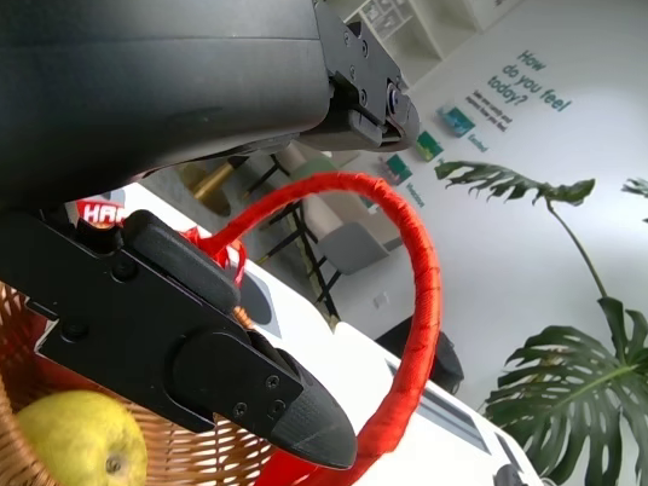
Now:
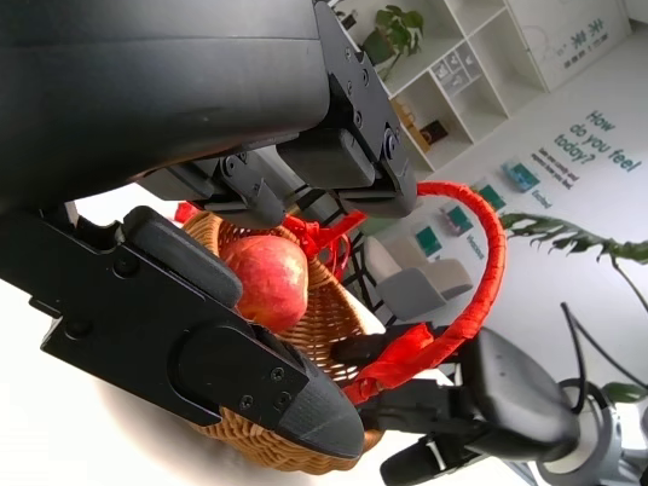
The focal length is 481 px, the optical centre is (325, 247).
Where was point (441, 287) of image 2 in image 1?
[383, 239]
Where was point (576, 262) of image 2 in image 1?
[512, 208]
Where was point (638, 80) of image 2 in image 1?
[567, 17]
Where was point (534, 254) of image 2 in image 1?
[473, 201]
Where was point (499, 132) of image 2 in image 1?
[434, 75]
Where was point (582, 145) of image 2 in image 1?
[514, 86]
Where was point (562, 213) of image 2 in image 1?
[498, 157]
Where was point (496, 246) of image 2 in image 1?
[425, 288]
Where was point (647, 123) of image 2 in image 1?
[576, 62]
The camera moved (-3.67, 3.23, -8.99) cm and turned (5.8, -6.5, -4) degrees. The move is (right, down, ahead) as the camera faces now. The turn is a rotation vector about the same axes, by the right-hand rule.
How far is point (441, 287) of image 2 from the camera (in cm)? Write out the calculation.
Same point in image 1: (383, 239)
Lens distortion: small
With the camera's turn undone = (383, 239) rotated by (-5.8, 6.5, 4) degrees = (438, 294)
Shift in y = 294 - 287 = 7 px, too small to triangulate
Depth ≈ 287.2 cm
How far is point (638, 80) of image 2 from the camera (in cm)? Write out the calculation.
Same point in image 1: (567, 17)
Lens distortion: small
With the camera's turn undone = (567, 17) rotated by (-5.8, 6.5, 4) degrees = (642, 81)
Shift in x = 642 - 638 = 4 px, too small to triangulate
Depth ≈ 326.7 cm
